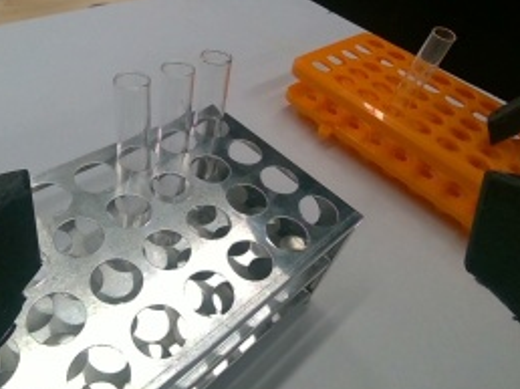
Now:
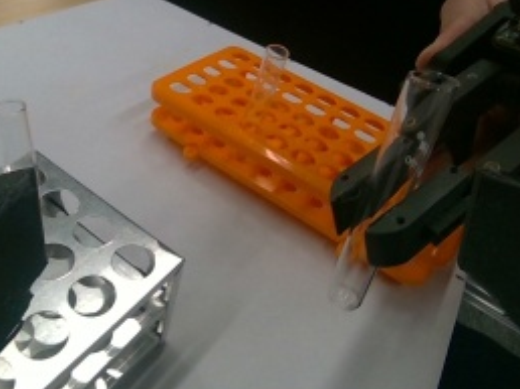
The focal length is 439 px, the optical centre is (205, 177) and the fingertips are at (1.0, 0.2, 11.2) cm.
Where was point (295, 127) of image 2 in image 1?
[436, 116]
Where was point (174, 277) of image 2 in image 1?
[349, 232]
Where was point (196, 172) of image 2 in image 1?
[328, 150]
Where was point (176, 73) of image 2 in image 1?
[315, 53]
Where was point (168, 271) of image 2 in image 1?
[349, 223]
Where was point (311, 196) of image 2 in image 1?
[450, 183]
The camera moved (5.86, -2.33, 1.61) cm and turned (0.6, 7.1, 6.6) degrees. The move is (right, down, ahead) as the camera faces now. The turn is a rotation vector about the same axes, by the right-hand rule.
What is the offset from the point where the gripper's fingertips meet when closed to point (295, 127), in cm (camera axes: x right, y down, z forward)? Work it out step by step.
Same point in image 1: (436, 116)
Lens distortion: small
Corrected for the turn = (436, 116) rotated by (-0.6, -7.1, -6.6) degrees = (363, 102)
Parallax in x = 363 - 295 = 68 px
Pixels from centre = 363 - 205 = 158 px
Depth = (focal length × move right - pixels from centre × move ahead) / parallax = (439 × 5.86 - 158 × 1.61) / 68 = (2572.54 - 254.38) / 68 = 2318.16 / 68 = 34.1 cm
Right of the camera = (x - centre x) × depth / focal length = (295 - 205) × 34.1 / 439 = 7.0 cm
Down from the camera = (y - centre y) × depth / focal length = (127 - 177) × 34.1 / 439 = -3.9 cm
Offset = (right, down, depth) - fingertips = (7.0, -3.9, 34.1) - (1.0, 0.2, 11.2) = (6.0, -4.1, 22.9) cm
Would closing now pinch that exact spot? no
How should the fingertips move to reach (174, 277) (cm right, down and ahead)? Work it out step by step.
Same point in image 1: (349, 232)
Lens distortion: small
Corrected for the turn = (349, 232) rotated by (-0.6, -7.1, -6.6) degrees = (296, 221)
Parallax in x = 296 - 174 = 122 px
Pixels from centre = 296 - 205 = 91 px
Depth = (focal length × move right - pixels from centre × move ahead) / parallax = (439 × 5.86 - 91 × 1.61) / 122 = (2572.54 - 146.51) / 122 = 2426.03 / 122 = 19.9 cm
Right of the camera = (x - centre x) × depth / focal length = (174 - 205) × 19.9 / 439 = -1.4 cm
Down from the camera = (y - centre y) × depth / focal length = (277 - 177) × 19.9 / 439 = 4.5 cm
Offset = (right, down, depth) - fingertips = (-1.4, 4.5, 19.9) - (1.0, 0.2, 11.2) = (-2.4, 4.3, 8.7) cm
Would closing now pinch that exact spot? no
